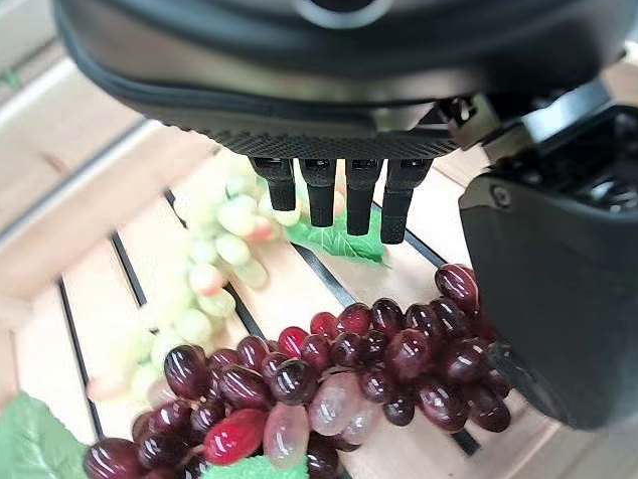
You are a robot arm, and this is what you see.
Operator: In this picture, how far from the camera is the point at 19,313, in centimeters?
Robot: 30.7
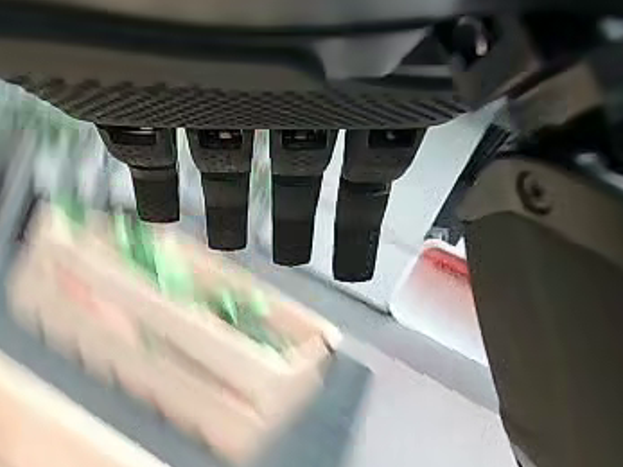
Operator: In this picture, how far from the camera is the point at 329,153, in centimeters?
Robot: 13.1
